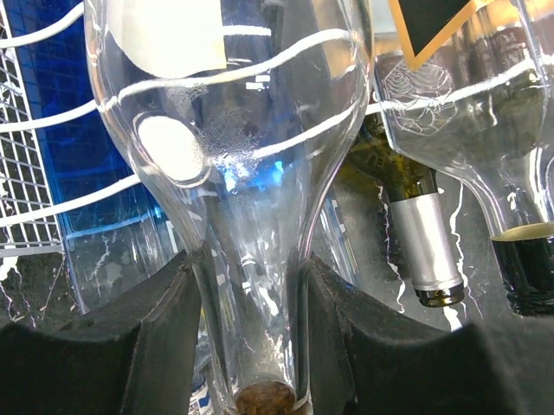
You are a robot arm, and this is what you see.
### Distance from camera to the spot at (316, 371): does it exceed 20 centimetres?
No

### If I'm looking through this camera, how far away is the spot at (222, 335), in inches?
4.5 inches

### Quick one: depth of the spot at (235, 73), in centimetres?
10.4 centimetres

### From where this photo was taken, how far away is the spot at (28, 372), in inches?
1.6 inches

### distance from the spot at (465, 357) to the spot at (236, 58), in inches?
3.6 inches

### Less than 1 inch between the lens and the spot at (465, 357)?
No

